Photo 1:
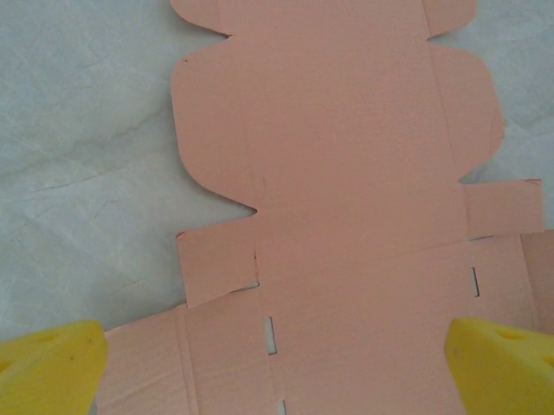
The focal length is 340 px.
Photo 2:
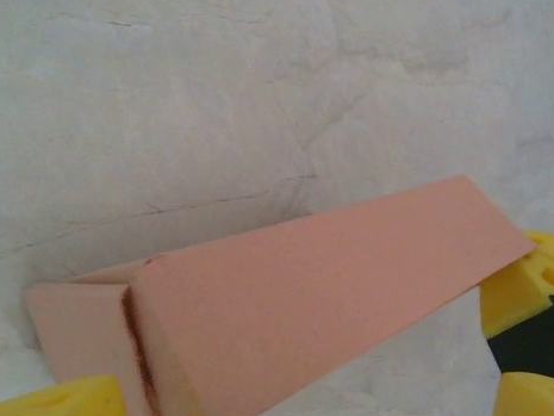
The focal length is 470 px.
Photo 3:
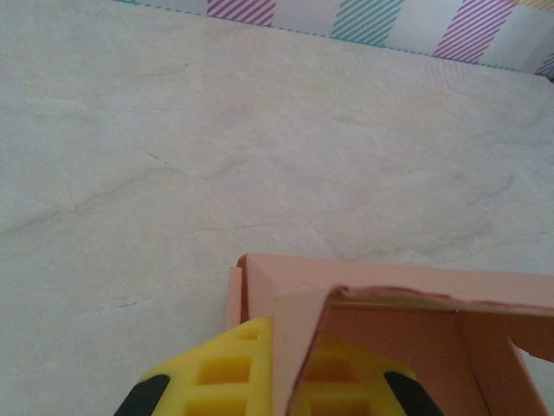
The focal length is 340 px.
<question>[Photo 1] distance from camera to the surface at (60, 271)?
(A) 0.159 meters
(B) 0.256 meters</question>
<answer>(A) 0.159 meters</answer>
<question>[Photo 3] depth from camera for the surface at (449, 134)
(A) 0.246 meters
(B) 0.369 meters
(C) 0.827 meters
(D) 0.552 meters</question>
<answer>(B) 0.369 meters</answer>
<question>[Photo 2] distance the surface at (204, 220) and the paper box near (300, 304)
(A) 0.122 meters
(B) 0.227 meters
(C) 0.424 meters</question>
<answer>(A) 0.122 meters</answer>
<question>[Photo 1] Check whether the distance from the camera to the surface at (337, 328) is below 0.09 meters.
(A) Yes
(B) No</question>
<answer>(B) No</answer>
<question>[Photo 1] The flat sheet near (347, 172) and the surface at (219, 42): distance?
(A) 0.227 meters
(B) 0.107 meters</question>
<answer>(B) 0.107 meters</answer>
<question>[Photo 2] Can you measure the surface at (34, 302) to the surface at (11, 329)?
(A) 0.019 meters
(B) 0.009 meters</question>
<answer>(A) 0.019 meters</answer>
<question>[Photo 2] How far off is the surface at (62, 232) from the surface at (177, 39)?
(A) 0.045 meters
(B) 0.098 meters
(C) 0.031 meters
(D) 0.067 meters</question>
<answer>(B) 0.098 meters</answer>
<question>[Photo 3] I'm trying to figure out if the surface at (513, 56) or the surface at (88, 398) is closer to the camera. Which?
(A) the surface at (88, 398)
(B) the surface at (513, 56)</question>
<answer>(A) the surface at (88, 398)</answer>
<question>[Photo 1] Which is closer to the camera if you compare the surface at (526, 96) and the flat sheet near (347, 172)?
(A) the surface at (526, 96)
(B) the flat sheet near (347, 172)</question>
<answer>(B) the flat sheet near (347, 172)</answer>
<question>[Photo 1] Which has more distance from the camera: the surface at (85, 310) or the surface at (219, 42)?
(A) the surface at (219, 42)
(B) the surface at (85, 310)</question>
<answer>(A) the surface at (219, 42)</answer>
